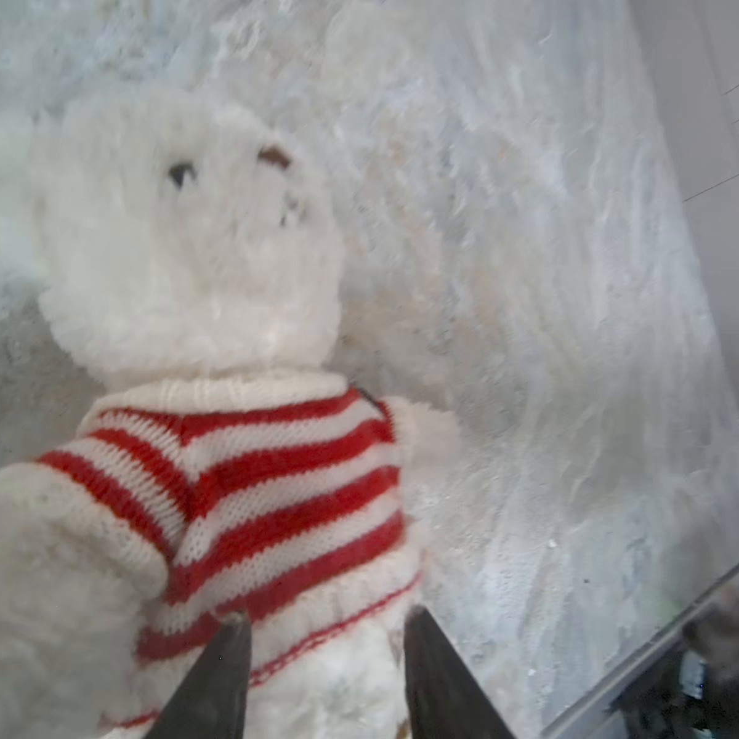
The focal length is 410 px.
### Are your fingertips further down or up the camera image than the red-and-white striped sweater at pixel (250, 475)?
down

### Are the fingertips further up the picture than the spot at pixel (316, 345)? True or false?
false

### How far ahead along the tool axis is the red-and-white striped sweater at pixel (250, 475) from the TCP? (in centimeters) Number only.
3.9

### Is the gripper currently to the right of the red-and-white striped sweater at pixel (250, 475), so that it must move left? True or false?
true

